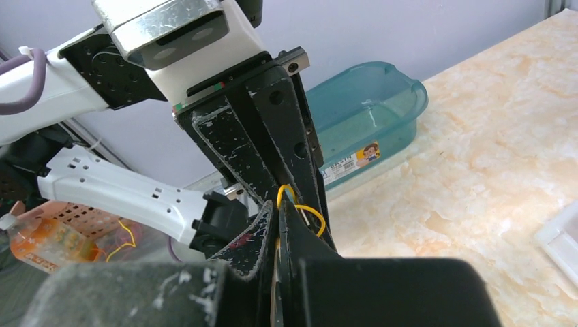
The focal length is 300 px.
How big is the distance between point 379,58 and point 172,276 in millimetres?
695

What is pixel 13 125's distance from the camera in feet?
0.99

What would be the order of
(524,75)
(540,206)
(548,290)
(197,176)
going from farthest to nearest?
1. (197,176)
2. (524,75)
3. (540,206)
4. (548,290)

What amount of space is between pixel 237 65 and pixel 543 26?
728 millimetres

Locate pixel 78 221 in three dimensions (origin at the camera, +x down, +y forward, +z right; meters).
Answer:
(0.137, 0.719, -0.519)

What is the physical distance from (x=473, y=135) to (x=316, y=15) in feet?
1.19

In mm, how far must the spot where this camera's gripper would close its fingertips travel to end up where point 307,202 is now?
25

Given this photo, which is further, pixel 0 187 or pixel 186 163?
pixel 186 163

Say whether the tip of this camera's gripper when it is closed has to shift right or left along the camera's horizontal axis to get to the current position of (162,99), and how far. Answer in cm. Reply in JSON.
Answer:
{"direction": "left", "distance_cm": 9.9}

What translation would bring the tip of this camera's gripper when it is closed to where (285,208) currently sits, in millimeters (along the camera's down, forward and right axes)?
(-2, -21, 2)

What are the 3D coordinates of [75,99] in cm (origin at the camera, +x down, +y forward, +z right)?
(-5.9, 26.0, -19.1)

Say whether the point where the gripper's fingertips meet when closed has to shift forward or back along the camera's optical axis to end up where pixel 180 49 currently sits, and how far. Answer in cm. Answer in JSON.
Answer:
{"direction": "back", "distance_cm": 2.6}

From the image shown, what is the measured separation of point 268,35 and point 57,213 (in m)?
0.63

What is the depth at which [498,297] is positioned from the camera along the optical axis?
1.059 feet

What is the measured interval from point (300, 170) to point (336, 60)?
0.53 metres

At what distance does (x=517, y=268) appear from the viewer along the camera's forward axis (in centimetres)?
33.3

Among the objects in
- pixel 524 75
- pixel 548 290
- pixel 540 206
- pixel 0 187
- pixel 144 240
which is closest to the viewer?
pixel 548 290

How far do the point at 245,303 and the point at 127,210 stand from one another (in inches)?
15.59

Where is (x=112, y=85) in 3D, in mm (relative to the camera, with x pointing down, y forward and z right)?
(-65, 238, -144)

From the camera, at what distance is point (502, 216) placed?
37.8cm

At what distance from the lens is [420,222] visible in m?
0.42

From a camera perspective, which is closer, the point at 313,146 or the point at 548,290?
the point at 313,146

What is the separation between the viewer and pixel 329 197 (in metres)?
0.53

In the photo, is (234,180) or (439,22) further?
(439,22)

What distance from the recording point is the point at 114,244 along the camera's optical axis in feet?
2.35

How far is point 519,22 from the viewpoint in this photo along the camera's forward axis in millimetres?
644

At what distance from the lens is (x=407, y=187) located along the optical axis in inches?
18.64
